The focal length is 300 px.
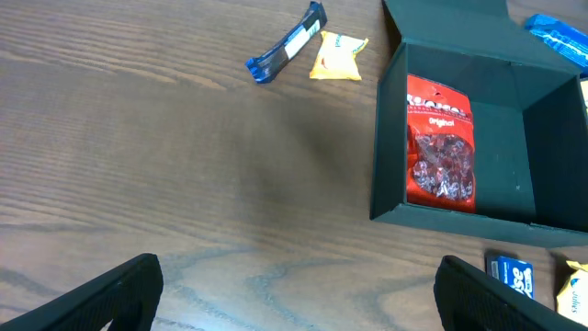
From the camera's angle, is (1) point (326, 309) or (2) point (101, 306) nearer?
(2) point (101, 306)

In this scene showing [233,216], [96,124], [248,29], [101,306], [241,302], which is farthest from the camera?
[248,29]

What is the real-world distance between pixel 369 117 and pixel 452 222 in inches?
6.13

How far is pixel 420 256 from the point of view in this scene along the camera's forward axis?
317 mm

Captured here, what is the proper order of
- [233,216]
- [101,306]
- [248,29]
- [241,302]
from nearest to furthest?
[101,306] → [241,302] → [233,216] → [248,29]

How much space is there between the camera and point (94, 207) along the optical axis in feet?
1.006

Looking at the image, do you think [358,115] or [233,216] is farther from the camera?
[358,115]

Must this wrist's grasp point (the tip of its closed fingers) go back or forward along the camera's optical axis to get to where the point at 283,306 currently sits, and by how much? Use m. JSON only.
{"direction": "forward", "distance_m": 0.195}

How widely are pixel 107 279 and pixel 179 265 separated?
9.58 inches

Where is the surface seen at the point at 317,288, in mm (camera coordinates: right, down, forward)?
(21, 122, 298)

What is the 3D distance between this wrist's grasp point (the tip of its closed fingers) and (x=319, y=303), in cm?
22.4

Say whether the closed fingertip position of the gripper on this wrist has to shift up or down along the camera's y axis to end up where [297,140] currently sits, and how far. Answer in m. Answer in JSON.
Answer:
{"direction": "up", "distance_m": 0.064}

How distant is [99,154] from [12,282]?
14.1 cm

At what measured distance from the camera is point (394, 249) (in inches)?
12.50

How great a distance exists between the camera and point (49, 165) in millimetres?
317

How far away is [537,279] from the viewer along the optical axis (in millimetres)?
319

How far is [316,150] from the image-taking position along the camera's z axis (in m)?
0.349

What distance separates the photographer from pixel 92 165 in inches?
12.65

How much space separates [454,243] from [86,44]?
501 mm

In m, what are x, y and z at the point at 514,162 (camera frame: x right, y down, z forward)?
(0.269, -0.005, 0.365)

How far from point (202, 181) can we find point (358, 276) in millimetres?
193

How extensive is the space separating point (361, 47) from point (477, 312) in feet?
1.186

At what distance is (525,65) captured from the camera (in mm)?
321

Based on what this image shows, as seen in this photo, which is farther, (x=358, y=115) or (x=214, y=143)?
(x=358, y=115)

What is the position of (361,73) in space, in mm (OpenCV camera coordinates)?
(85, -122, 392)

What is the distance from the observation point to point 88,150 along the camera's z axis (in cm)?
32.7

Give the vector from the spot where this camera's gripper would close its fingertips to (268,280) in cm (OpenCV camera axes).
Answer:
(-2.7, 8.1, 20.1)
